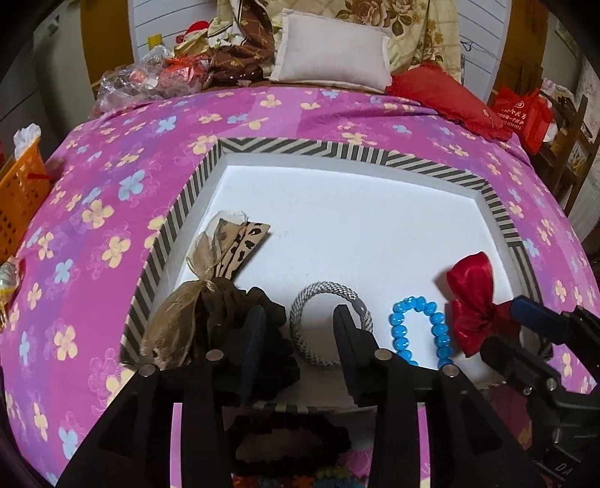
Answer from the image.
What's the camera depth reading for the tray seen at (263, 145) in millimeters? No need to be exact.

It's 219 millimetres away.

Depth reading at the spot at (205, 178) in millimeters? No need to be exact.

Depth: 195 millimetres.

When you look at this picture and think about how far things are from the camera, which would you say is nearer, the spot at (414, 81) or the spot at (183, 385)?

It looks like the spot at (183, 385) is nearer.

